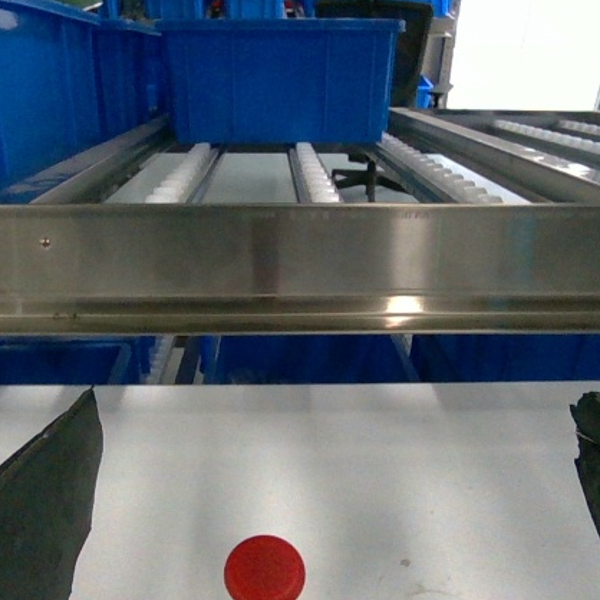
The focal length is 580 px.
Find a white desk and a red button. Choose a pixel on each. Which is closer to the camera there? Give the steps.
White desk: pixel (385, 460), depth: about 42.3 cm
Red button: pixel (266, 573), depth: about 26.9 cm
Comparison: 26.9 < 42.3
Closer to the camera: red button
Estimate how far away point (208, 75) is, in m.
0.827
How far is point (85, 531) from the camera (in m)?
0.092
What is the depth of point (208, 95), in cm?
83.9
